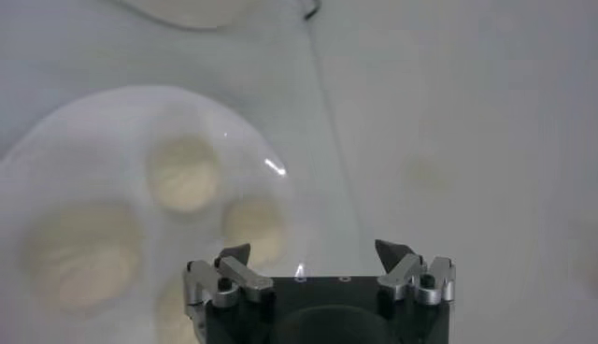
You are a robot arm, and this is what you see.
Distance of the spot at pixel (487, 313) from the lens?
0.437 m

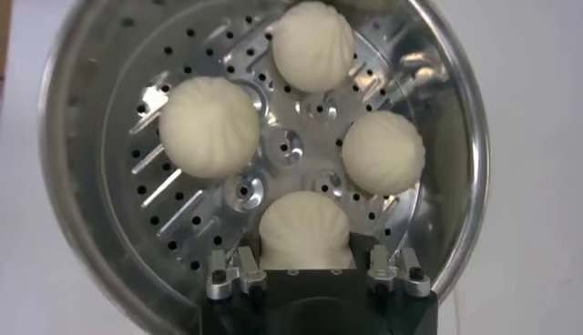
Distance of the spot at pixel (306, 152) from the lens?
0.267 m

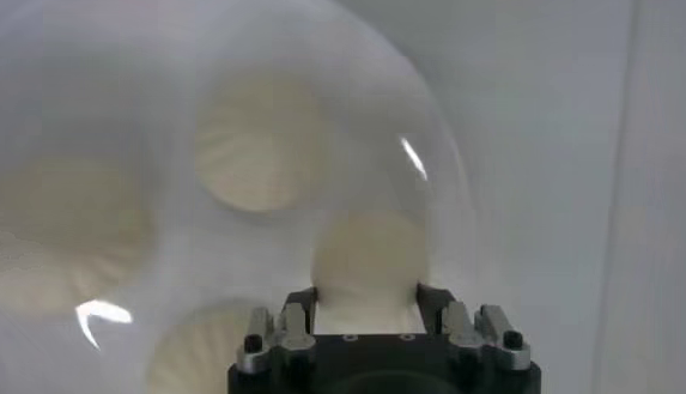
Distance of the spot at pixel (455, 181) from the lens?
0.277 m

